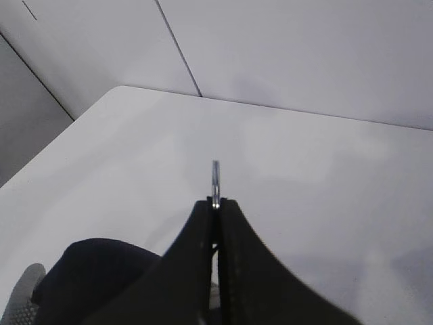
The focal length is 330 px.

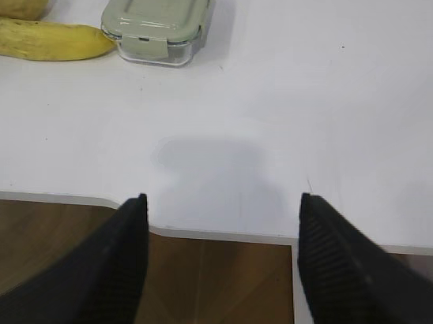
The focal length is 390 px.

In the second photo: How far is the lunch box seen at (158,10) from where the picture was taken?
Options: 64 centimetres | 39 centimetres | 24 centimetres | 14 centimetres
39 centimetres
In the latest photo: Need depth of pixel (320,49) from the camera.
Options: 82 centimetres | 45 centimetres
45 centimetres
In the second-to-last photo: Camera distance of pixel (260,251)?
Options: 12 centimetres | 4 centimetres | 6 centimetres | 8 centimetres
8 centimetres
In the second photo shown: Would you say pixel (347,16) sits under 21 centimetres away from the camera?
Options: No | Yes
No
